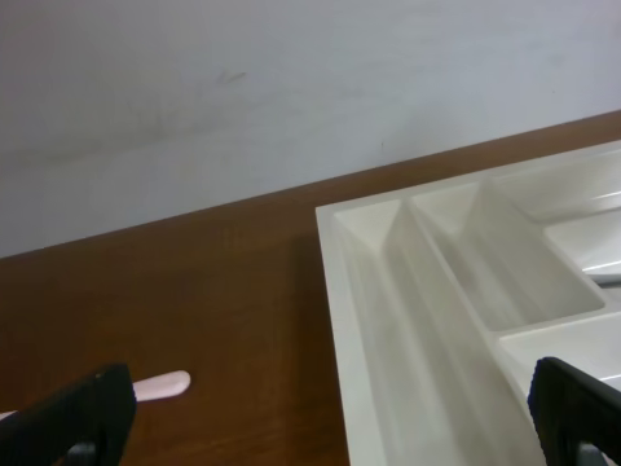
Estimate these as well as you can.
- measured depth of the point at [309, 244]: 48.0 cm
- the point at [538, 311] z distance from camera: 31.0 cm
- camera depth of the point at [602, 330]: 24.2 cm
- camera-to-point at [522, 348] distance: 24.6 cm
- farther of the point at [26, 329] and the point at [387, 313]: The point at [26, 329]
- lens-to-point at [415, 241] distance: 39.5 cm
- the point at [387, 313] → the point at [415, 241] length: 8.1 cm
